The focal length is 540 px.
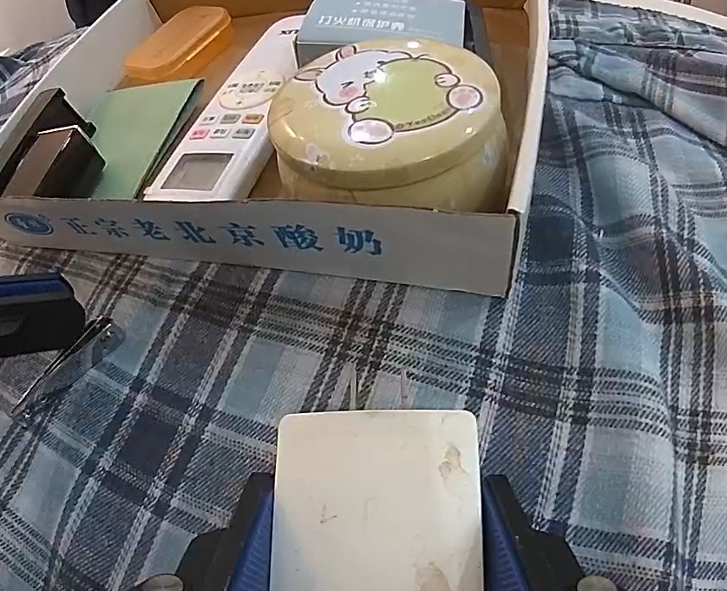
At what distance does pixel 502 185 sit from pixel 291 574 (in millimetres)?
118

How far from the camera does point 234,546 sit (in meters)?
0.087

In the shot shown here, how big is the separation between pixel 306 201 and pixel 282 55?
0.126m

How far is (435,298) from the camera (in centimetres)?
16.2

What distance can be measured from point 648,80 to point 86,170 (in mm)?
254

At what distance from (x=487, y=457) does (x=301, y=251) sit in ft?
0.266

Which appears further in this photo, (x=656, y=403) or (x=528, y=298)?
(x=528, y=298)

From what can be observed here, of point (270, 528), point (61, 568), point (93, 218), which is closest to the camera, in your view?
point (270, 528)

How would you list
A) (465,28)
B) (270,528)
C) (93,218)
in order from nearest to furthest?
(270,528), (93,218), (465,28)

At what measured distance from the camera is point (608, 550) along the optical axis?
107 mm

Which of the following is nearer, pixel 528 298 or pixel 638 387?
pixel 638 387

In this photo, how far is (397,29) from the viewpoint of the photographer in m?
0.188

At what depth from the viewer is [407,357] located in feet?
0.496

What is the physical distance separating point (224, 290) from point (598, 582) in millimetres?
145

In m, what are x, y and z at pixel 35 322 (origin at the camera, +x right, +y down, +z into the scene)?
(-0.100, 0.006, 0.141)

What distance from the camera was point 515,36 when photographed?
0.741 feet

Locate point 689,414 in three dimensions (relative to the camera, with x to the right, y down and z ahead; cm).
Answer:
(9.0, 3.1, 12.5)

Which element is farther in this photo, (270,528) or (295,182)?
(295,182)

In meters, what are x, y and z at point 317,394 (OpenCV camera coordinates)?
(-0.013, 0.028, 0.148)

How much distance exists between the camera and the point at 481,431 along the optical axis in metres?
0.134

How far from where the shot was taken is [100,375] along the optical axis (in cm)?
16.5

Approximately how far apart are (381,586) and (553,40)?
0.257 meters

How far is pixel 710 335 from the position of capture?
0.427ft
